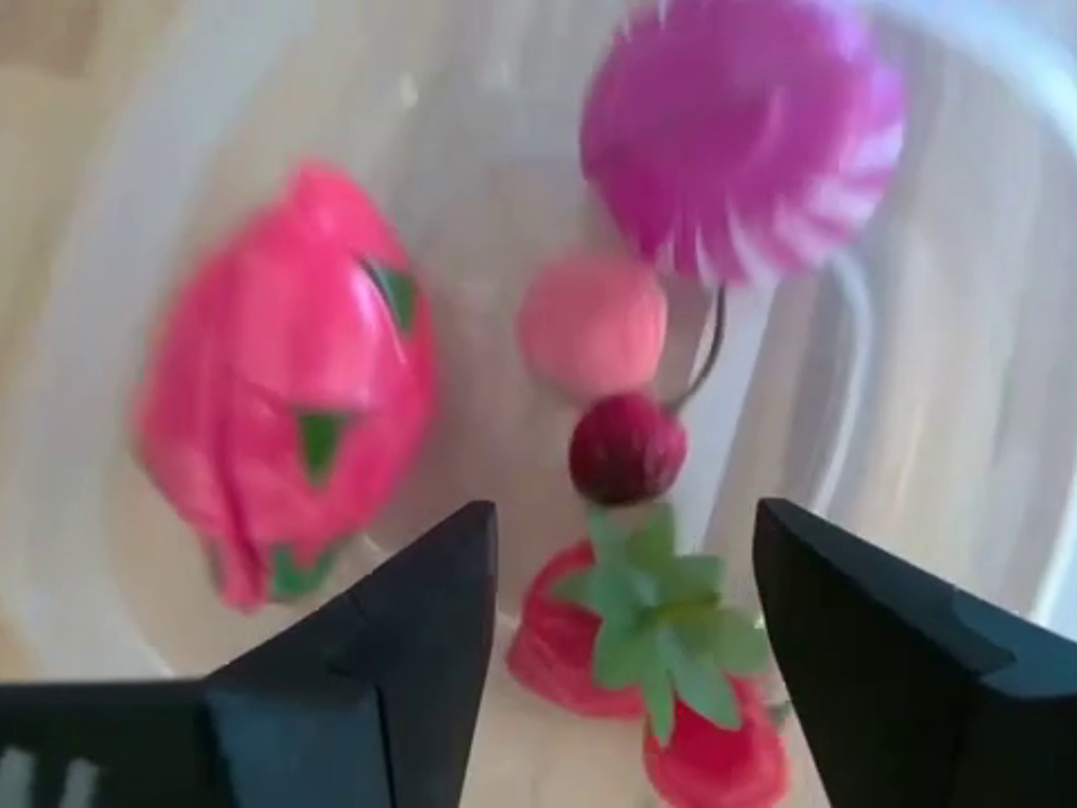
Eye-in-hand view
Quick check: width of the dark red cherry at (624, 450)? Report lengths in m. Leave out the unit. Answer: 0.02
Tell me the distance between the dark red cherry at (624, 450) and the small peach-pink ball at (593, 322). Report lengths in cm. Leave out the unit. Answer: 3
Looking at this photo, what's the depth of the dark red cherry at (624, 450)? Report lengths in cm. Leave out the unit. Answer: 14
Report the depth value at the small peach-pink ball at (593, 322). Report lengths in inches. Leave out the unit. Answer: 6
